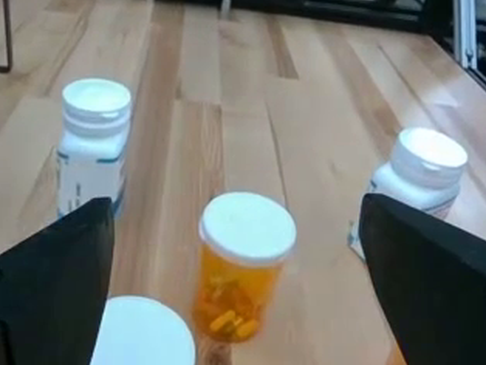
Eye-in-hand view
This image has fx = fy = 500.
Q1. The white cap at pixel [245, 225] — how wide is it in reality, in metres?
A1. 0.043 meters

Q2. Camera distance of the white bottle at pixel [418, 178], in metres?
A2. 0.277 meters

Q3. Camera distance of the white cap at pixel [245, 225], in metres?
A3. 0.231 meters

